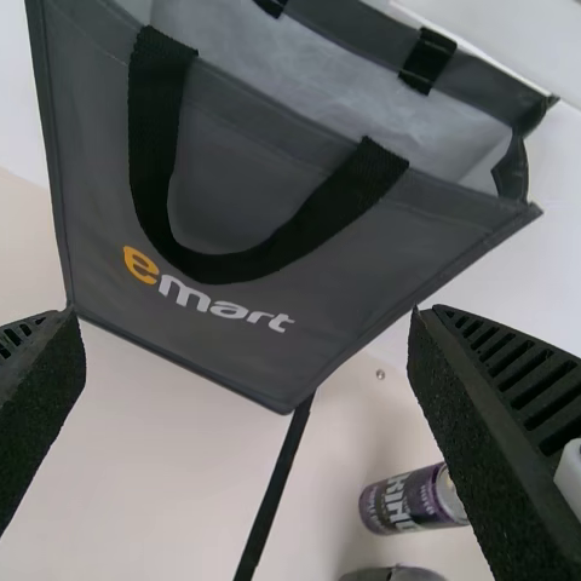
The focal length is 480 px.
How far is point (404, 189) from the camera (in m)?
0.244
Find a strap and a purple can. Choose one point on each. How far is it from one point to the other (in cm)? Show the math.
Strap: at (433, 49), depth ≈ 31.0 cm
Purple can: at (413, 501), depth ≈ 45.3 cm
Gap across the image ≈ 36.3 cm
Depth gap = 45.3 - 31.0 = 14.3 cm
Total distance = √(gap across the image² + depth gap²) = √(36.3² + 14.3²) = 39.0 cm
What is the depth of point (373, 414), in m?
0.615
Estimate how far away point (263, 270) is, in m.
0.303
